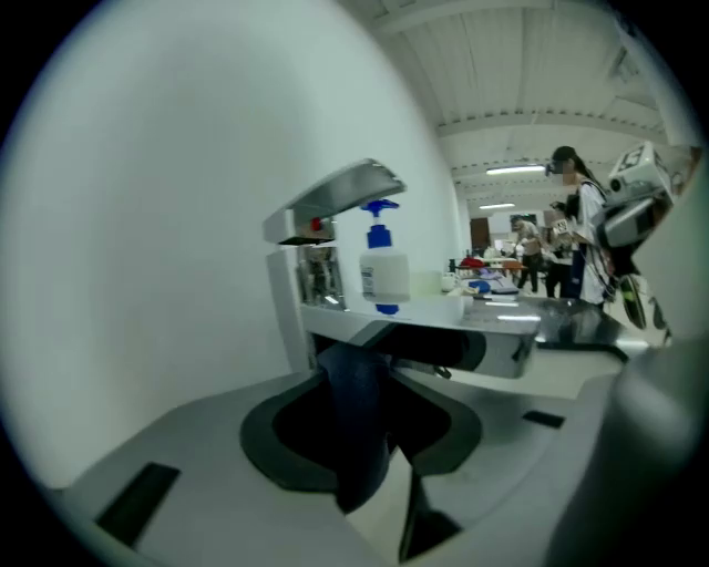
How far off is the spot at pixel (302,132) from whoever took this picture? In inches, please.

7.3 inches, roughly.

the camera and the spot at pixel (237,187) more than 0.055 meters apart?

Yes

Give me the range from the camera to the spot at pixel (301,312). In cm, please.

9.7 centimeters or so.

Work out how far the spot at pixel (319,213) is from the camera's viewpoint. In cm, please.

Looks like 10.1 centimeters.

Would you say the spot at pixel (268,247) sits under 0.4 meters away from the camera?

Yes

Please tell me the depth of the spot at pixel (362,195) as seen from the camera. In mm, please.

Looks like 84 millimeters.

